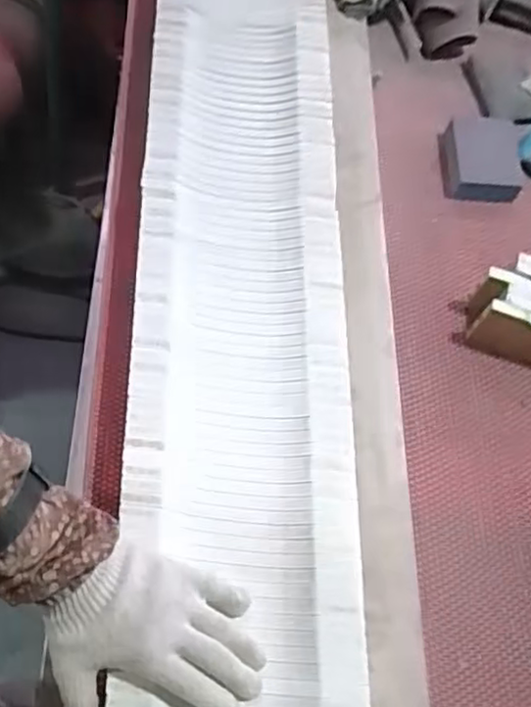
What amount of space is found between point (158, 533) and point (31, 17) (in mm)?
1281

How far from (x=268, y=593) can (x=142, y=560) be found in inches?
4.26

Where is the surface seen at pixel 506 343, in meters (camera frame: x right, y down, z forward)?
(0.221, 0.002, 0.702)

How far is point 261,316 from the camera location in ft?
2.079

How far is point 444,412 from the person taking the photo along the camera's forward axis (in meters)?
0.685

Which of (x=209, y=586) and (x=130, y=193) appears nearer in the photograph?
(x=209, y=586)

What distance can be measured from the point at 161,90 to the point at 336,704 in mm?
623

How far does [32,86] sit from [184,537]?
1.182 metres

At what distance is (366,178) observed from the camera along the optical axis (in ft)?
2.603

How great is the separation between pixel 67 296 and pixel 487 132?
929mm

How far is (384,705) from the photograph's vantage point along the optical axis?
1.678ft

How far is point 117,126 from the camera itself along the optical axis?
0.779 m

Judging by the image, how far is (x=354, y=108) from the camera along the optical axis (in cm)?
84.1

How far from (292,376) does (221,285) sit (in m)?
0.109

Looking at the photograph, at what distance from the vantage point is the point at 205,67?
788mm

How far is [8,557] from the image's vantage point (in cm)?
39.2

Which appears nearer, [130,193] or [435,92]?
[130,193]

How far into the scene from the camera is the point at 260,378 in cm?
60.4

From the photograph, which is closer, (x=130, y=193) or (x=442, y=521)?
(x=442, y=521)

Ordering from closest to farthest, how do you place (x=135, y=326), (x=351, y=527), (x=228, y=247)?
(x=351, y=527)
(x=135, y=326)
(x=228, y=247)

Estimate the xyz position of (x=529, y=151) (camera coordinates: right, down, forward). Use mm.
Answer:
(274, -204, 853)

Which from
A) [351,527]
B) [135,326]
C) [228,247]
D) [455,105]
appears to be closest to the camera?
[351,527]

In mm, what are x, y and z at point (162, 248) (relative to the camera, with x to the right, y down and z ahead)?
(-102, -91, 649)
